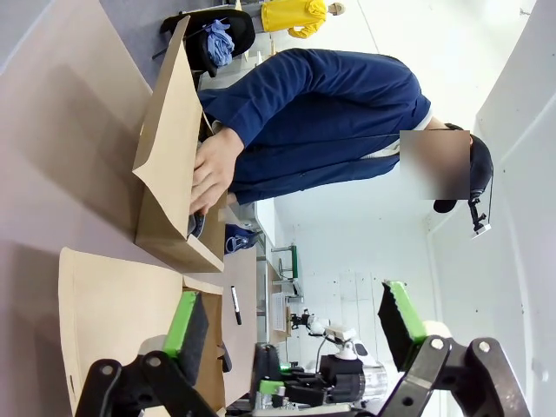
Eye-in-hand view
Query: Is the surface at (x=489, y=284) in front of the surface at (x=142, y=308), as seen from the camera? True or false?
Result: False.
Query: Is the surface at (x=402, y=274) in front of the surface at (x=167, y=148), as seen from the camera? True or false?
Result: False.
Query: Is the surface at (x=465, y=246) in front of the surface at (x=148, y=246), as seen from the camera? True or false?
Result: False.
